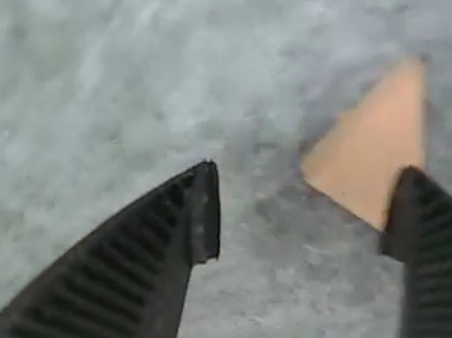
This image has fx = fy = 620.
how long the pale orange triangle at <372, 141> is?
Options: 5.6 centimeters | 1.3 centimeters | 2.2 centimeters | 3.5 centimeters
3.5 centimeters
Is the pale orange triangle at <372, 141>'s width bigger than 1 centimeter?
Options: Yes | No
Yes
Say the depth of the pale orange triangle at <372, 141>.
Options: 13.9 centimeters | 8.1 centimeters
13.9 centimeters
